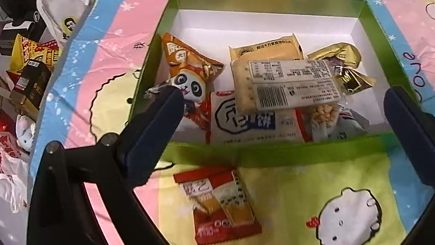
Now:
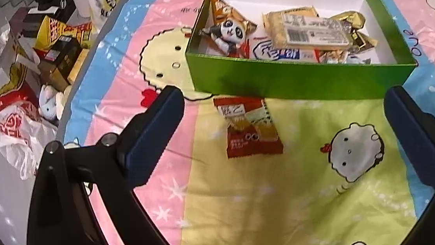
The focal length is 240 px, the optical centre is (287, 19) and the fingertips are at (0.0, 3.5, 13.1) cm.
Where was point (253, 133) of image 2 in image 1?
[223, 219]
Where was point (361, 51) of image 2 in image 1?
[355, 93]
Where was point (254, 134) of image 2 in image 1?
[225, 220]
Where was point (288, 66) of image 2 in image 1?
[259, 147]
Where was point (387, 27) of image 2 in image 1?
[384, 55]
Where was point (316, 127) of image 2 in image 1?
[301, 198]
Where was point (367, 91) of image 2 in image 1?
[362, 147]
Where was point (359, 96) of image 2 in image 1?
[353, 153]
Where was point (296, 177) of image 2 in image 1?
out of view
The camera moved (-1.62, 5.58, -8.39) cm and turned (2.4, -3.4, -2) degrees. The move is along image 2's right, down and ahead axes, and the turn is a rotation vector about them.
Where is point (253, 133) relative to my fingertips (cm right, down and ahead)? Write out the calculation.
Same point in image 1: (223, 219)
Lens distortion: too large to triangulate
Estimated depth ≈ 22.5 cm
Right of the camera ≈ -3.5 cm
Down from the camera ≈ 11.6 cm
From the fingertips = (right, down, depth) - fingertips = (-3.5, 11.6, 22.5) - (0.0, 3.5, 13.1) = (-3.5, 8.1, 9.4) cm
Between the fingers? no
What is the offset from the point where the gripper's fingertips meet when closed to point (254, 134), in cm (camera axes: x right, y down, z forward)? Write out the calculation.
Same point in image 1: (225, 220)
Lens distortion: too large to triangulate
Estimated depth ≈ 22.4 cm
Right of the camera ≈ -3.3 cm
Down from the camera ≈ 11.7 cm
From the fingertips = (right, down, depth) - fingertips = (-3.3, 11.7, 22.4) - (0.0, 3.5, 13.1) = (-3.3, 8.2, 9.3) cm
Between the fingers? no
